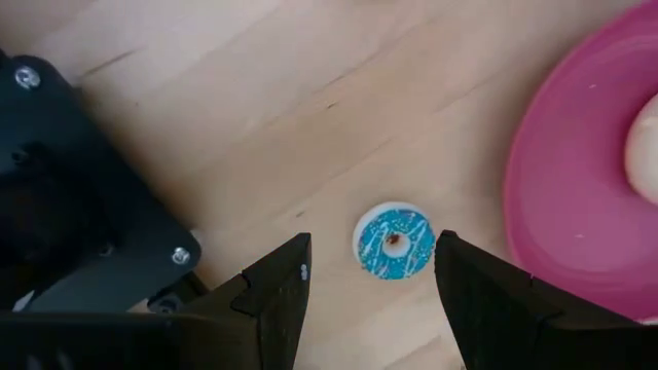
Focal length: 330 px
Relative to the gripper, the coin-sized blue donut at (396, 244) is on the right.
The forward distance from the fingertips along the tool axis to the coin-sized blue donut at (396, 244) is 7.4cm.
